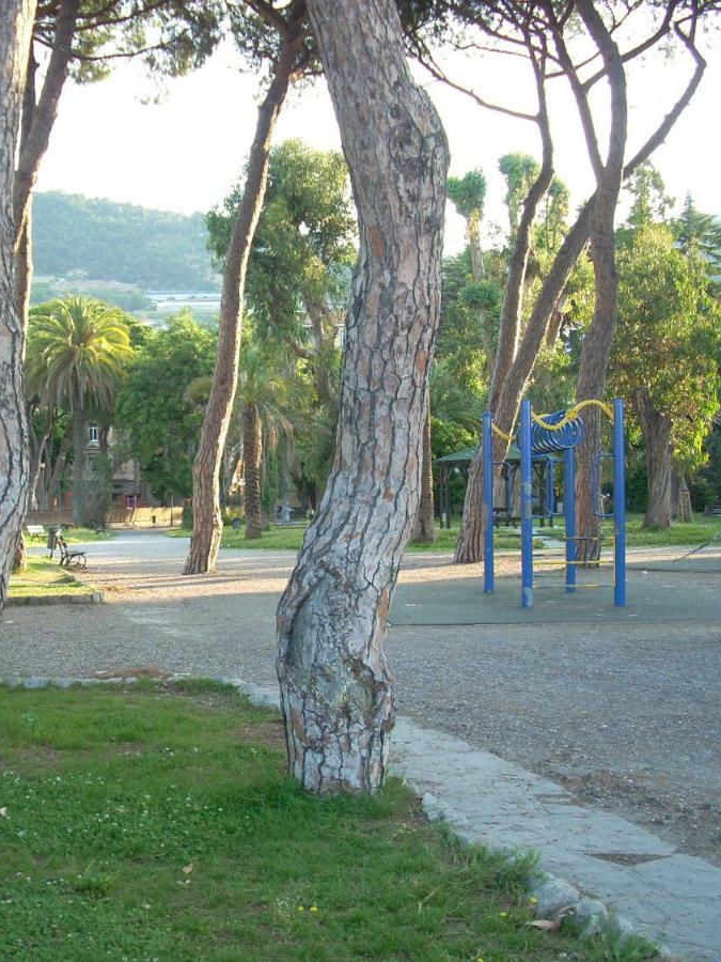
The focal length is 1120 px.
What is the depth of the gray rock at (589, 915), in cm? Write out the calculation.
Endpoints: (589, 898), (589, 936)
Real size ≈ 11.5 cm
Size in pixels = 936 - 898 = 38 px
Distance = focal length * real size / size in pixels = 1120 * 11.5 / 38 = 338.9 cm
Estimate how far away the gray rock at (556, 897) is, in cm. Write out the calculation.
Endpoints: (532, 897), (581, 897)
Real size ≈ 15.7 cm
Size in pixels = 581 - 532 = 49 px
Distance = focal length * real size / size in pixels = 1120 * 15.7 / 49 = 358.9 cm
